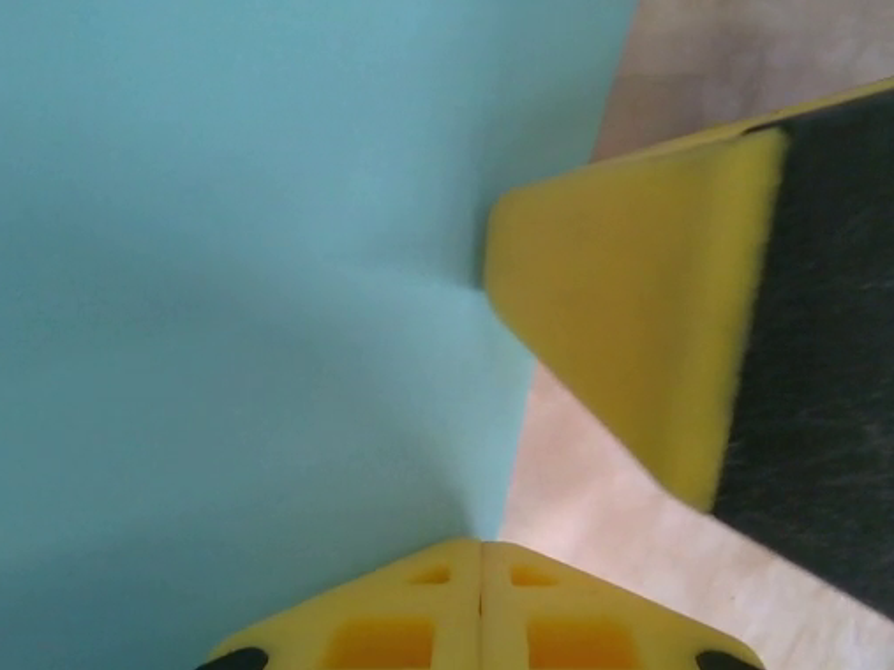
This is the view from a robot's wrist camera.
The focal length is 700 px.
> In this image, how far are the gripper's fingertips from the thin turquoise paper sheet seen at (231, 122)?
6.5 cm away.
